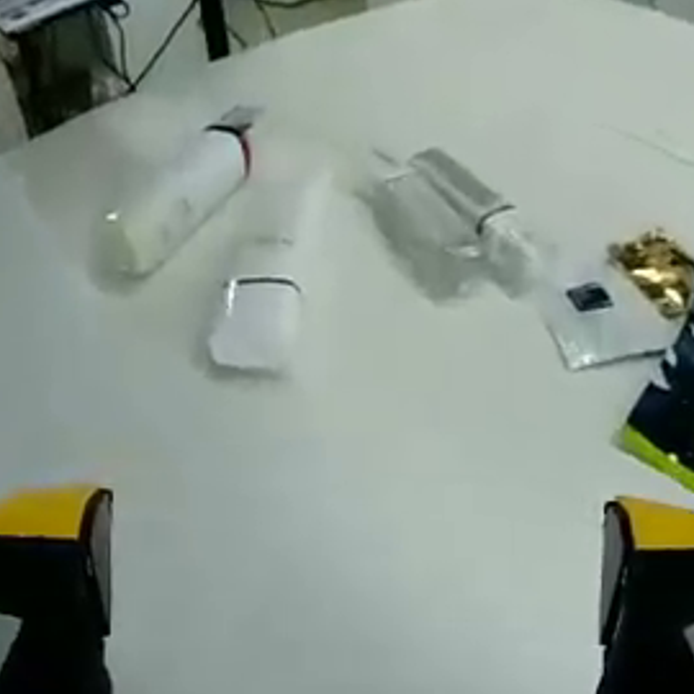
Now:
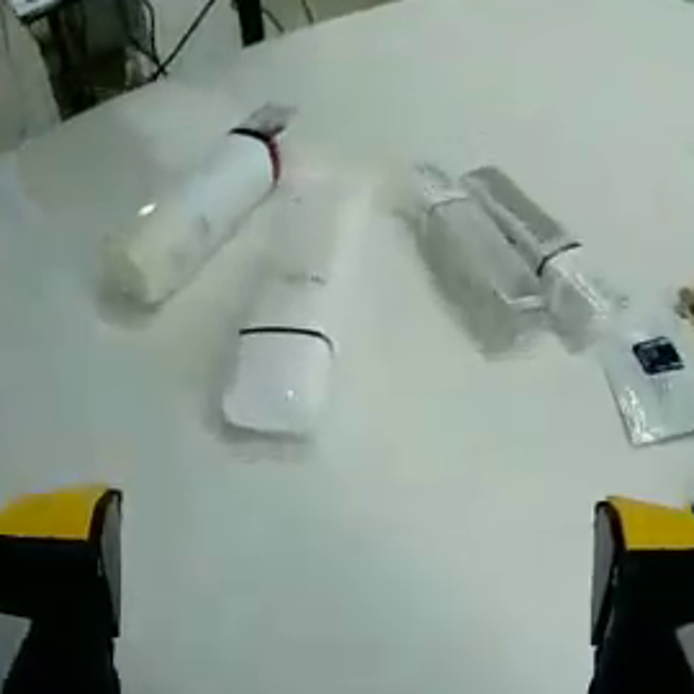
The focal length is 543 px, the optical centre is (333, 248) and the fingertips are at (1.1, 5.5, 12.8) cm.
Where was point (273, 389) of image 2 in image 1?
[252, 330]
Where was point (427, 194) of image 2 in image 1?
[380, 173]
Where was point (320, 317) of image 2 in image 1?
[290, 271]
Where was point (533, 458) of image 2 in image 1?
[480, 384]
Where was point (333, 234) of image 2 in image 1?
[298, 210]
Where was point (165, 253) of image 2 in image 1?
[154, 228]
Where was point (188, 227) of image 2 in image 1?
[172, 207]
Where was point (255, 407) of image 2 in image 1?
[237, 346]
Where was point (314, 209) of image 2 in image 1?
[281, 192]
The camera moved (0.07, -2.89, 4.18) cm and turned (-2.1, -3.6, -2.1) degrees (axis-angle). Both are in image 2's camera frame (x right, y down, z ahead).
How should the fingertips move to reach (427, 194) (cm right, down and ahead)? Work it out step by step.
In image 1: (380, 173)
Lens distortion: small
Corrected for the turn = (380, 173) rotated by (2.1, 3.6, 2.1) degrees = (418, 154)
Parallax in y = 154 - 194 = -40 px
Pixels from centre = 154 - 248 = -94 px
Depth = (focal length × move down - pixels from centre × move ahead) / parallax = (543 × (-2.89) - (-94) × 4.18) / (-40) = (-1569.27 - (-392.92)) / (-40) = -1176.35 / (-40) = 29.4 cm
Right of the camera = (x - centre x) × depth / focal length = (427 - 333) × 29.4 / 543 = 5.1 cm
Down from the camera = (y - centre y) × depth / focal length = (194 - 248) × 29.4 / 543 = -2.9 cm
From the fingertips = (right, down, depth) - fingertips = (5.1, -2.9, 29.4) - (1.1, 5.5, 12.8) = (4.0, -8.4, 16.6) cm
Is that point where the fingertips would close? no
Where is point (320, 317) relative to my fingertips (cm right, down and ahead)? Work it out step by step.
In image 1: (290, 271)
Lens distortion: small
Corrected for the turn = (290, 271) rotated by (2.1, 3.6, 2.1) degrees = (324, 250)
Parallax in y = 250 - 317 = -67 px
Pixels from centre = 250 - 248 = 2 px
Depth = (focal length × move down - pixels from centre × move ahead) / parallax = (543 × (-2.89) - 2 × 4.18) / (-67) = (-1569.27 - 8.36) / (-67) = -1577.63 / (-67) = 23.5 cm
Right of the camera = (x - centre x) × depth / focal length = (320 - 333) × 23.5 / 543 = -0.6 cm
Down from the camera = (y - centre y) × depth / focal length = (317 - 248) × 23.5 / 543 = 3.0 cm
From the fingertips = (right, down, depth) - fingertips = (-0.6, 3.0, 23.5) - (1.1, 5.5, 12.8) = (-1.7, -2.5, 10.7) cm
Is that point where the fingertips would close? no
